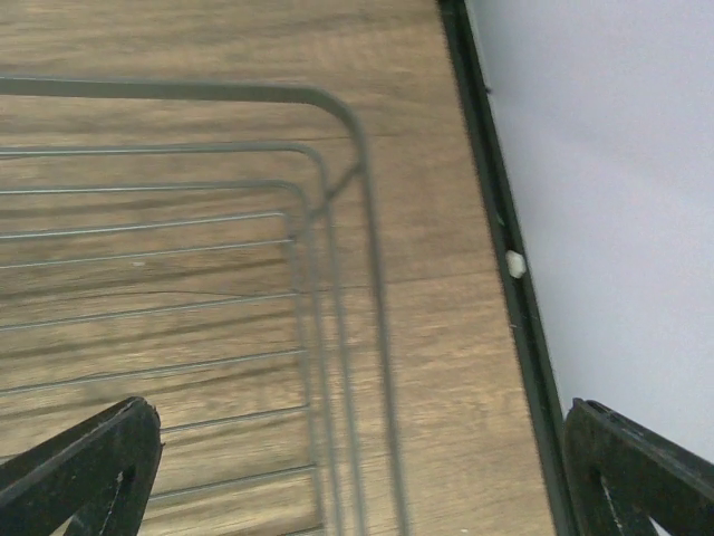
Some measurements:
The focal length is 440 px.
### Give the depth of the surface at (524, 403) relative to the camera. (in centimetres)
28.4 centimetres.

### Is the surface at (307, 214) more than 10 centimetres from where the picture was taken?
Yes.

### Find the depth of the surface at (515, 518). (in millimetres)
271 millimetres.

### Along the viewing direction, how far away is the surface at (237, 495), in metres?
0.237 metres.

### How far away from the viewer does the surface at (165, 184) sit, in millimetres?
251 millimetres.

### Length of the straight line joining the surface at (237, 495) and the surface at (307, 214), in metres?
0.164 metres.

